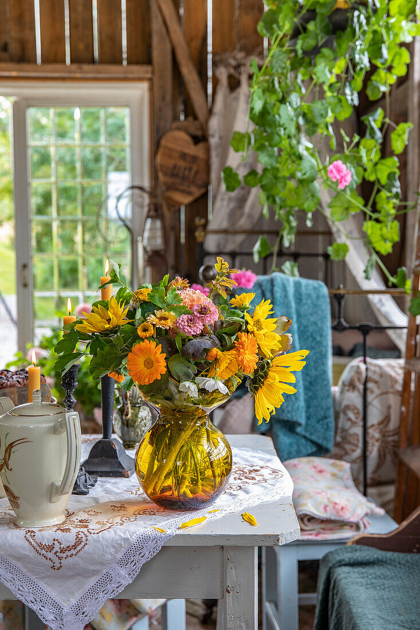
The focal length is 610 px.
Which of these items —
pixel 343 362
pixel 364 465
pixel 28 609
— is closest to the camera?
pixel 28 609

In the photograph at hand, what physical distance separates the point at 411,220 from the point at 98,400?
1.48 m

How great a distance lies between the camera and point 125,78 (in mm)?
3355

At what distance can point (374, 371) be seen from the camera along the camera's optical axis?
6.72 feet

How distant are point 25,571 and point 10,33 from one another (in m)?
3.28

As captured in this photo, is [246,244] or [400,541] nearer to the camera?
[400,541]

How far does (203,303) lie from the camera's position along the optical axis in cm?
86

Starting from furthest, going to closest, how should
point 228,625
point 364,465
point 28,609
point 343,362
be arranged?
point 343,362
point 364,465
point 28,609
point 228,625

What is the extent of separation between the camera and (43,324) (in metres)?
3.51

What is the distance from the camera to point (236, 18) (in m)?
3.38

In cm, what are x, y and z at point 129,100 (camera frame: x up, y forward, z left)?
(122, 345, 46)

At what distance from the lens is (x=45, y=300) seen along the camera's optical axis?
3533 millimetres

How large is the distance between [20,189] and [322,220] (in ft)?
5.70

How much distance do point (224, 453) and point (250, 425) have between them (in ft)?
4.24

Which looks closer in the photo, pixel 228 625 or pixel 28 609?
pixel 228 625

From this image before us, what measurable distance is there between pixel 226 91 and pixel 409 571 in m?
2.59

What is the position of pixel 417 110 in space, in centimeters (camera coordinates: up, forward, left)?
(80, 236, -81)

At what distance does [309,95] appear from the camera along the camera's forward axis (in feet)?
9.41

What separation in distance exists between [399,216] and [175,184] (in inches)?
46.7

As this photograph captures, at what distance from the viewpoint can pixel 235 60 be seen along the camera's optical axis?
128 inches

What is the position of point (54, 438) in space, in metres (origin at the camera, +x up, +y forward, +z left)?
(-0.17, 0.82, 0.21)

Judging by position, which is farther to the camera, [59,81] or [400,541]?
[59,81]

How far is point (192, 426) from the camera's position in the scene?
88cm
